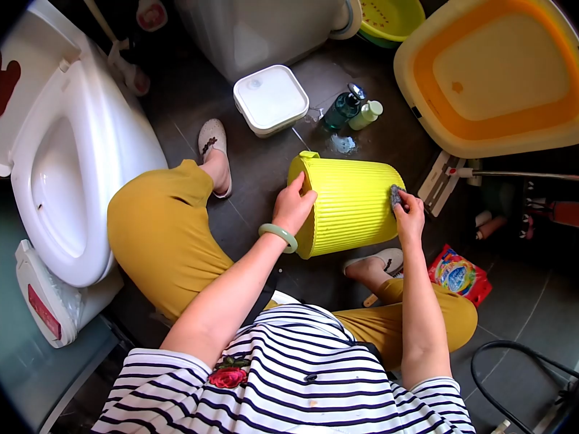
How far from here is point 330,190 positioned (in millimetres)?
447

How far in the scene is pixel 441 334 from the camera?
28.1 centimetres

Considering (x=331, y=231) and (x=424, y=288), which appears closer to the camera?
(x=424, y=288)

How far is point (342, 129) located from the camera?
68.4 centimetres

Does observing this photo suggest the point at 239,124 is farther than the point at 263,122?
Yes

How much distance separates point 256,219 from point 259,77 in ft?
1.387

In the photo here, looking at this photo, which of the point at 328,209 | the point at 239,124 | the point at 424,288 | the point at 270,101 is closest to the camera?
the point at 424,288

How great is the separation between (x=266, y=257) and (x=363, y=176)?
28.7 cm

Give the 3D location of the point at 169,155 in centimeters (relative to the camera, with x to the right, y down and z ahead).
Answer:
(-39.3, -20.2, 63.3)

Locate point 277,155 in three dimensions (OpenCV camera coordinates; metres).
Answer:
(-0.036, -0.192, 0.673)

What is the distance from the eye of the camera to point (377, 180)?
0.480m

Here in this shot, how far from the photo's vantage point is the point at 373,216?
48.2 centimetres

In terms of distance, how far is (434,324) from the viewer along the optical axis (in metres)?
0.297

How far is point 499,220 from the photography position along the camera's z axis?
717 millimetres

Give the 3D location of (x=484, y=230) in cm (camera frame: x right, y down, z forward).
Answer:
(93.4, 6.5, 75.9)

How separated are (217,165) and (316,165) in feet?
0.828

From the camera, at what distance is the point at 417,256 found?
1.267 feet

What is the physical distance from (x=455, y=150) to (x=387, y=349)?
74.5cm

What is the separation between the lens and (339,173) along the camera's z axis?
1.539 ft

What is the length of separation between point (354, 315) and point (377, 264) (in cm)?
23.6

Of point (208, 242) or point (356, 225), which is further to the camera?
point (356, 225)

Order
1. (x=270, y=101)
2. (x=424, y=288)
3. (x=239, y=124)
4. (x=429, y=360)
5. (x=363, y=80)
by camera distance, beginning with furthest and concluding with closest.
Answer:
(x=363, y=80) > (x=239, y=124) > (x=270, y=101) > (x=424, y=288) > (x=429, y=360)

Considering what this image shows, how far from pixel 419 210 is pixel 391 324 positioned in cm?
25.5
